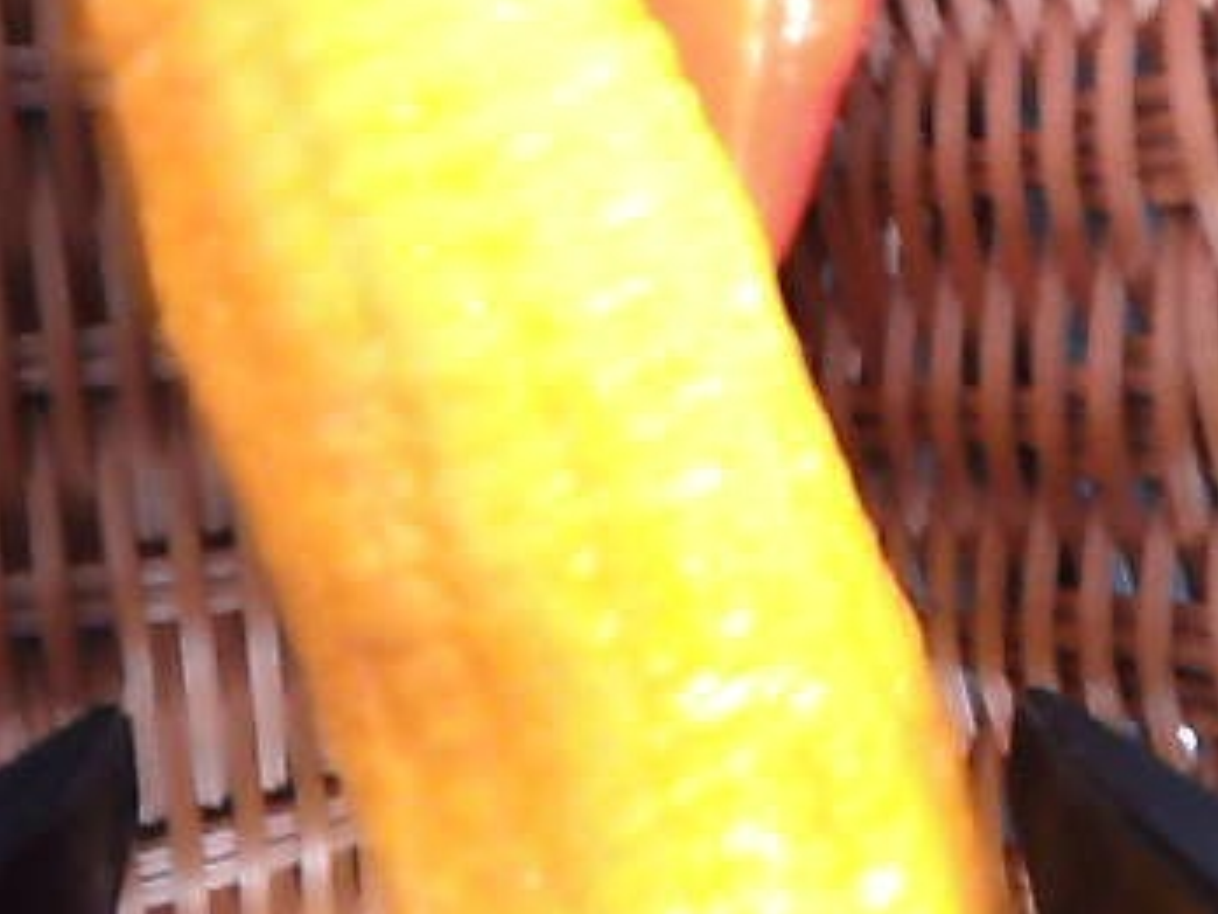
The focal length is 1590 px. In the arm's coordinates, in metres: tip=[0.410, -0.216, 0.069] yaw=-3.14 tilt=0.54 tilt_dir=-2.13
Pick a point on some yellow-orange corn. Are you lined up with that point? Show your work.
Yellow-orange corn: at (523, 572)
Where the gripper would land: (592, 741)
Gap right in the image ≈ -0.009 m
Gap up in the image ≈ 0.013 m
Image right, in the arm's axes = (cos(yaw), sin(yaw)) = (cos(-3.14), sin(-3.14)) = (-1.000, -0.002)
Image up, in the arm's axes = (-sin(yaw), cos(yaw)) = (0.002, -1.000)
Move = gap right × image right + gap up × image up = -0.009 × (-1.000, -0.002) + 0.013 × (0.002, -1.000) = (0.009, -0.013) m
New position = tip + move = (0.410, -0.216) + (0.009, -0.013) = (0.419, -0.229) m
Distance to move = √(0.009² + (-0.013)²) = 0.016 m
Lined up (within 0.02 m)? 0.016 < 0.02, so yes
